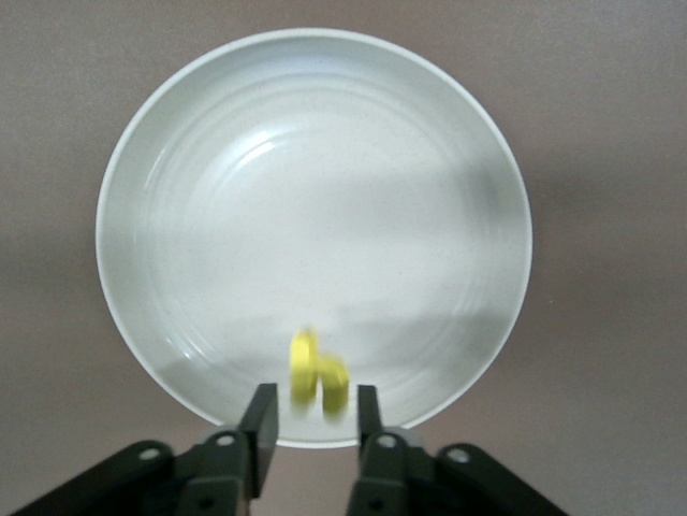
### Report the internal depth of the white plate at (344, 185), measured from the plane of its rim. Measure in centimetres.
2.1 cm.

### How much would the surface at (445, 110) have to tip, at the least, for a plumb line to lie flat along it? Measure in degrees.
54 degrees.

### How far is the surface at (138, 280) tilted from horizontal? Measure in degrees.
36 degrees.

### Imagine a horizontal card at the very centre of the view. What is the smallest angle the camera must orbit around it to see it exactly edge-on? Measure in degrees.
74 degrees.

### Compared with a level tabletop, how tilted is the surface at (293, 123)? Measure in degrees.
9 degrees.

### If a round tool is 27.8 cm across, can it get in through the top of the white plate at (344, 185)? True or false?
False.

